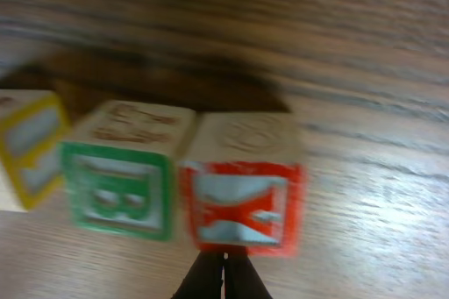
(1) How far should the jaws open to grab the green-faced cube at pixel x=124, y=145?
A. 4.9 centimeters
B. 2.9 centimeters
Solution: B
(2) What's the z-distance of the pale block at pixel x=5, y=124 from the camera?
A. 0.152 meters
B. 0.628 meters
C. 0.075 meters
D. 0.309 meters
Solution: C
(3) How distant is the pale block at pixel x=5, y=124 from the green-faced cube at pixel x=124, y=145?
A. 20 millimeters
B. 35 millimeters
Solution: B
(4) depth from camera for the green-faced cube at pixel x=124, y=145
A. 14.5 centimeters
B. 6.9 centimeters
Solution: B
